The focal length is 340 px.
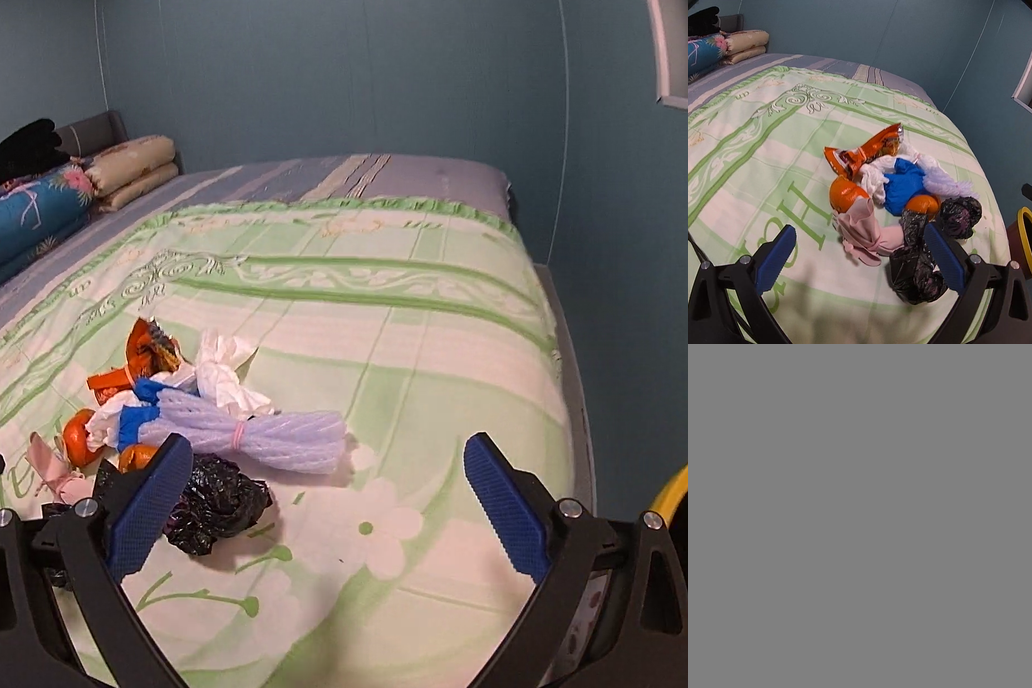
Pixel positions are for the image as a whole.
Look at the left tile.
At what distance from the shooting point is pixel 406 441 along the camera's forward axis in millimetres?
247

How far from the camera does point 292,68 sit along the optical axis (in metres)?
1.217

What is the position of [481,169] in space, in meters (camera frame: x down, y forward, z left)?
(-0.676, 1.133, -0.543)

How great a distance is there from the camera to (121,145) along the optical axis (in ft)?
4.533

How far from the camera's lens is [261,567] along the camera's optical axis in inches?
7.23

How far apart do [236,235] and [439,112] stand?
1.142 metres

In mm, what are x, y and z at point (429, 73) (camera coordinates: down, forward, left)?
(-1137, 1079, -374)

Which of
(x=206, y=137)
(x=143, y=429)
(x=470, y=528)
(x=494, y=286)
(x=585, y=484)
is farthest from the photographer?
(x=206, y=137)

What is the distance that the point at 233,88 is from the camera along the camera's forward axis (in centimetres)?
134.5

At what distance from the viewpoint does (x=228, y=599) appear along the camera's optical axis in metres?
0.167

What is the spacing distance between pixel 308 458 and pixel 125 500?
16.3 centimetres

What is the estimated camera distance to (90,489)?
0.217m

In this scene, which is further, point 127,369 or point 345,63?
point 345,63

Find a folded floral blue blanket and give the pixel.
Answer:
(30, 222)

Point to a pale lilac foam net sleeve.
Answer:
(263,436)

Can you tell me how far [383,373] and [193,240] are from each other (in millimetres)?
558

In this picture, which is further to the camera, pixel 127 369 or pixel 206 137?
pixel 206 137

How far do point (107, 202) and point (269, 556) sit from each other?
177.5cm

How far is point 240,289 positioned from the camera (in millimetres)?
473
